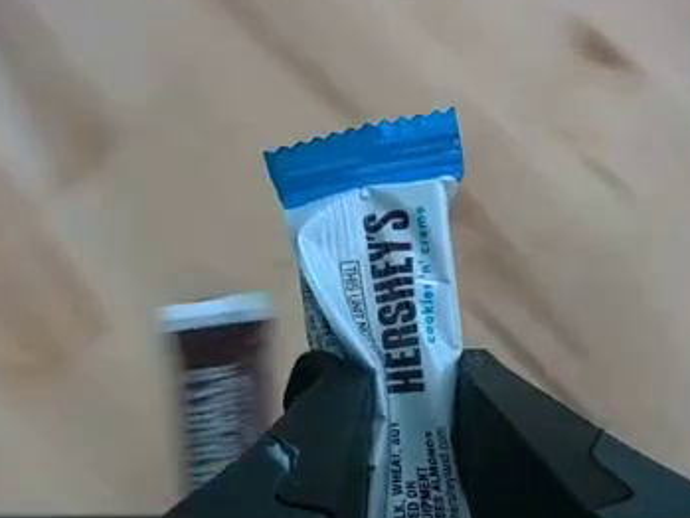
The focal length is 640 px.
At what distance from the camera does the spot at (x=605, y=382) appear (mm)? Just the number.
176
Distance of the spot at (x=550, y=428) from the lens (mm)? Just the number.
75
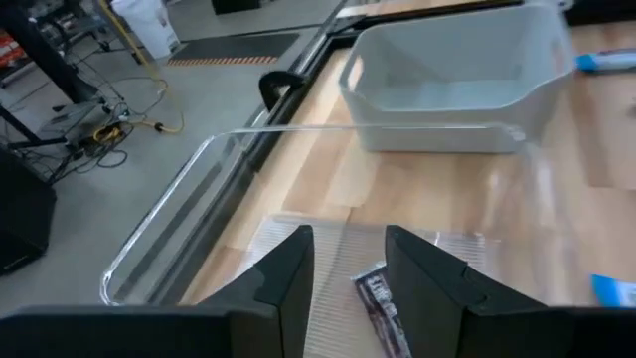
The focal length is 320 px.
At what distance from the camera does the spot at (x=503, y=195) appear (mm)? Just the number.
274
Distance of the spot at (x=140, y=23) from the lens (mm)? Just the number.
3120
